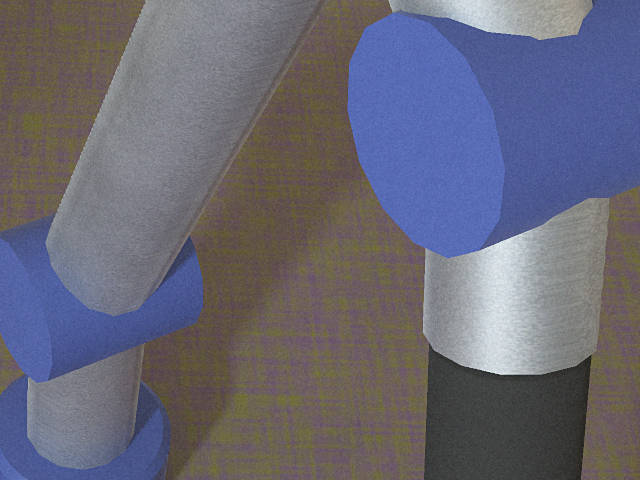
How far does the camera sit from the spot at x=110, y=366?
=> 26.2 in
Which is nearer to us in this shot, the spot at x=193, y=47 or the spot at x=433, y=162?
=> the spot at x=433, y=162
Determine the additional camera distance of the spot at x=139, y=408 over the spot at x=35, y=361.
=> 4.0 in
Please estimate how far the spot at x=453, y=249 lies from the spot at x=433, y=162.
=> 0.9 in
What's the depth to the spot at x=453, y=249?
=> 15.9 in
Can you tell how far the spot at x=549, y=406 is from the camera?
=> 17.0 in
Distance between the spot at x=193, y=47 and the spot at x=35, y=361 please
=> 8.7 in
